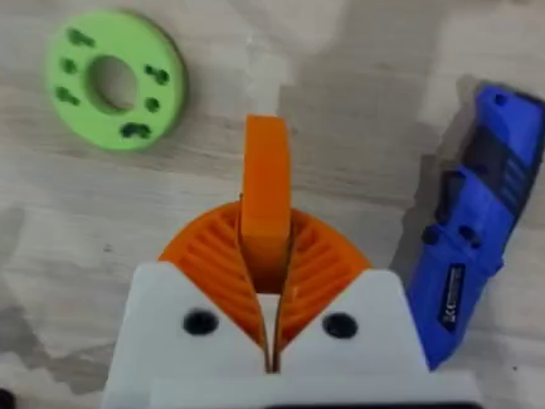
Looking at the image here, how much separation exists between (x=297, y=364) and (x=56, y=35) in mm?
292

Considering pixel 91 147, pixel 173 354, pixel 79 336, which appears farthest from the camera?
pixel 79 336

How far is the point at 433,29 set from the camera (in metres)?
0.29

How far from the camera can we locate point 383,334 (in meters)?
0.11

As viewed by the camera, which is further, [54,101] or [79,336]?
[79,336]

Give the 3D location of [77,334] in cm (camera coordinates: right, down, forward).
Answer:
(-17.2, 11.4, 40.0)

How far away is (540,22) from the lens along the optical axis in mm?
284

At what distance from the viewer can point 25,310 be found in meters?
0.40

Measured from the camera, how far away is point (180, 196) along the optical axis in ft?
1.13

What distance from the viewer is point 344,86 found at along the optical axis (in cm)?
30.6

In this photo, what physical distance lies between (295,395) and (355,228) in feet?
0.86

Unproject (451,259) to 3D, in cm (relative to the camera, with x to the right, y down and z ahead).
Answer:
(11.8, 3.7, 30.8)

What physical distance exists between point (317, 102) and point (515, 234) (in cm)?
17.2

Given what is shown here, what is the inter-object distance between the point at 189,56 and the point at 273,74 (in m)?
0.06

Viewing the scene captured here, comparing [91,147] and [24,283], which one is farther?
[24,283]

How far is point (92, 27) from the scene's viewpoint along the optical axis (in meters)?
0.28

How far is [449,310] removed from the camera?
12.59 inches

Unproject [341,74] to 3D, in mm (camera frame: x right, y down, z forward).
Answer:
(45, -85, 304)

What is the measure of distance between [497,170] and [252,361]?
236 mm

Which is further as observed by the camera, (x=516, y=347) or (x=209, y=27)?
(x=516, y=347)

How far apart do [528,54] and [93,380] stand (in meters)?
0.43

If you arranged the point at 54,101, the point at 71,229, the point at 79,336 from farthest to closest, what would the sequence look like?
1. the point at 79,336
2. the point at 71,229
3. the point at 54,101

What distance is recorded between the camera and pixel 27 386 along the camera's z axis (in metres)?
0.43
